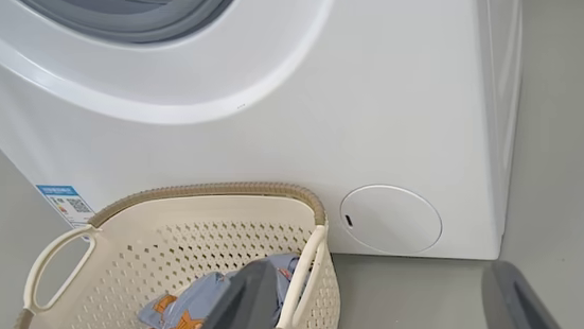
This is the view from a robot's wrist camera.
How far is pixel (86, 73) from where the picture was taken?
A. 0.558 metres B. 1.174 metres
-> A
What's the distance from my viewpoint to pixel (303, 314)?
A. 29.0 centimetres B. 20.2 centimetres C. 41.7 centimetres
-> C
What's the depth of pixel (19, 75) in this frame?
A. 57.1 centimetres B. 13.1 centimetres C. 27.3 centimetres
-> A
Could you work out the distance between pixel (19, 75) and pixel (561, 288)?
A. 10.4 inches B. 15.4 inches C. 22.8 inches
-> C
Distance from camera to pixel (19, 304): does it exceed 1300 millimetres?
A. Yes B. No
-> B
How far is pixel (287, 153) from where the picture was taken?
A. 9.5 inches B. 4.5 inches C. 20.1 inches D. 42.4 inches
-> C
